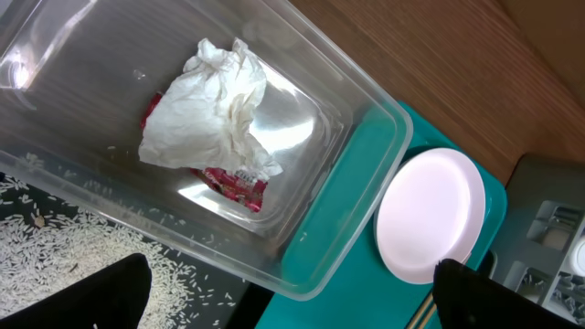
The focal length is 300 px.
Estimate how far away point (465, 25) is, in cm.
39.7
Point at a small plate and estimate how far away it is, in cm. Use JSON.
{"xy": [431, 211], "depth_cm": 41.6}
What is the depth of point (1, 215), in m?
0.25
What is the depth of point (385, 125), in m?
0.28
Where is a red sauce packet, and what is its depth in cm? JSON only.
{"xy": [239, 186], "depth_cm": 27.5}
